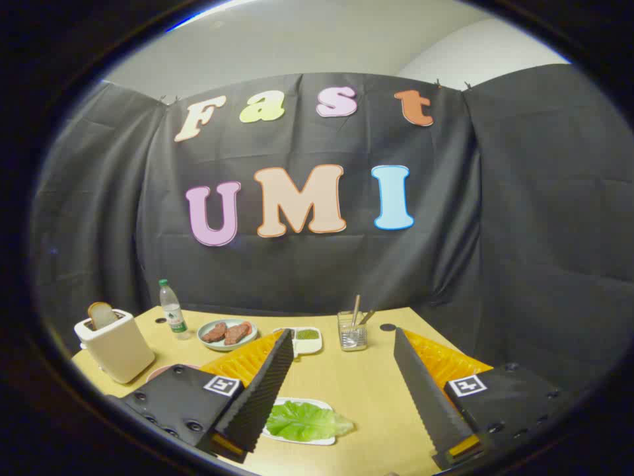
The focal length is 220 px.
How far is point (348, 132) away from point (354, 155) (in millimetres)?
129

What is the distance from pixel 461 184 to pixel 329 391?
0.96 m

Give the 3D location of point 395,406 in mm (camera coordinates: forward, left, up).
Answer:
(267, -129, -366)

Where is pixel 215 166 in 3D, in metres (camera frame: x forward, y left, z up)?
(0.880, 0.482, 0.378)

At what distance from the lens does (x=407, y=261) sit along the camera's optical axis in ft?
2.64

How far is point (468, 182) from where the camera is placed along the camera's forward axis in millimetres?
747

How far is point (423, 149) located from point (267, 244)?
0.83 meters

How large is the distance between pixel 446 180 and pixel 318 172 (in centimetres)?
54.0

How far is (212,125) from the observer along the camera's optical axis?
868 mm

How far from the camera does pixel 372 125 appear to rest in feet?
2.68

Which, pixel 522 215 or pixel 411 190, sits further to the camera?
pixel 411 190

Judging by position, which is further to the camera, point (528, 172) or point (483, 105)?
point (483, 105)

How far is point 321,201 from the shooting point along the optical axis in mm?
865

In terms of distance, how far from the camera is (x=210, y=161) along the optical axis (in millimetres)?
880

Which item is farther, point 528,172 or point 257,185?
point 257,185

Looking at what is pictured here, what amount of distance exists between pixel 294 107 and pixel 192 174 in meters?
0.60

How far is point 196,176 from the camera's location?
2.913ft

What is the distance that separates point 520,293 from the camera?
510 millimetres

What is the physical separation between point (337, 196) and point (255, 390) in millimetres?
841

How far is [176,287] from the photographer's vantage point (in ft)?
2.98

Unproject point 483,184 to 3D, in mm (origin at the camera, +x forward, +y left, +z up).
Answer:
(709, -703, 283)
